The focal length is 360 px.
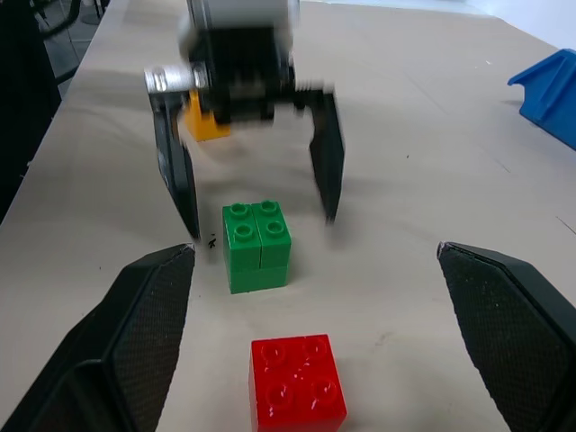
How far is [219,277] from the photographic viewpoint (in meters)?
0.205

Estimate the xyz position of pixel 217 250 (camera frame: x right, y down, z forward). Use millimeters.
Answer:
(-41, 21, 218)

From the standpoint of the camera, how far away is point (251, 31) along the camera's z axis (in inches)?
6.43

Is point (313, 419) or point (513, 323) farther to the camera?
point (313, 419)

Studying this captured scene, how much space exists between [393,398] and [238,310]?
0.087m

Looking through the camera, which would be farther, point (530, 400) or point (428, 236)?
point (428, 236)

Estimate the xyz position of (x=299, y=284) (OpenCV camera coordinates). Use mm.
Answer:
(9, 40, 207)

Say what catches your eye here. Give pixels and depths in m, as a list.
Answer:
- red studded plastic cube [297, 381]: 0.132 m

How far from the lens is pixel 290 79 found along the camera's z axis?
199 millimetres

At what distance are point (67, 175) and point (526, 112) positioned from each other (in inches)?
18.79

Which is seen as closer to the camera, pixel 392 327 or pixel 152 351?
pixel 152 351

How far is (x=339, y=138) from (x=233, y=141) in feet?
0.399

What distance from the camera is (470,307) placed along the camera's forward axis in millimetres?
86

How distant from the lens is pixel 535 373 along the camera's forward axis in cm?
6.4

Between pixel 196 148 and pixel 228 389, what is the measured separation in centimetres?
19.2

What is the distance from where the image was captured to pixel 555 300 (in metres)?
0.066

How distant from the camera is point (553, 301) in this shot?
0.216ft

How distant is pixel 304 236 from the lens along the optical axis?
0.764 feet
